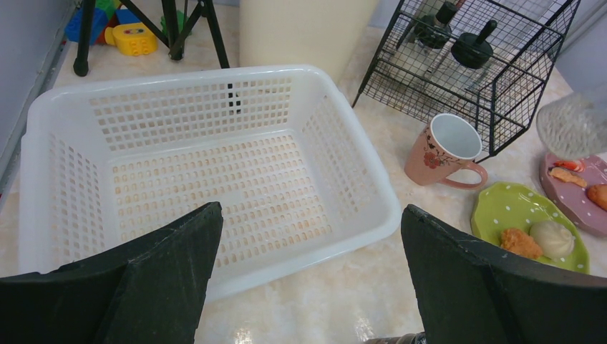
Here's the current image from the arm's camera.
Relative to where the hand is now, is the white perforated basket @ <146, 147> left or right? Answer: left
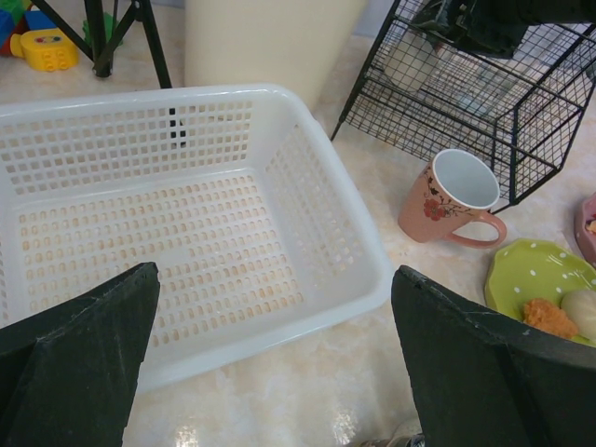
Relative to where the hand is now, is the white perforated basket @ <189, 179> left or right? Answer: left
